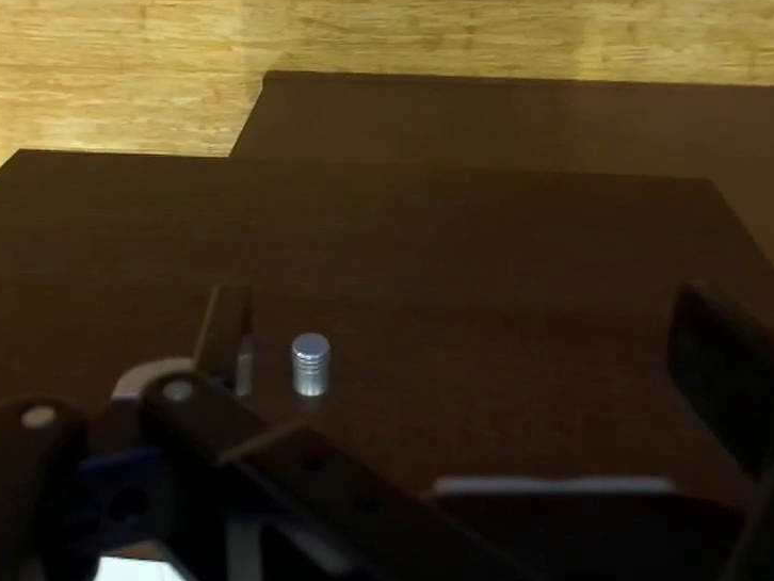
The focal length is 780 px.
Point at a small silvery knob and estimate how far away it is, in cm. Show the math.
Location: (310, 362)
Edge pixels: (310, 333), (310, 398)
Size in pixels = 398 - 333 = 65 px
True size ~ 2.1 cm
Depth = focal length * true size / size in pixels = 780 * 2.1 / 65 = 25.2 cm
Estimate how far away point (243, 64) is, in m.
1.149
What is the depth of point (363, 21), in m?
1.095
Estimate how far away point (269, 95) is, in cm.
106.4
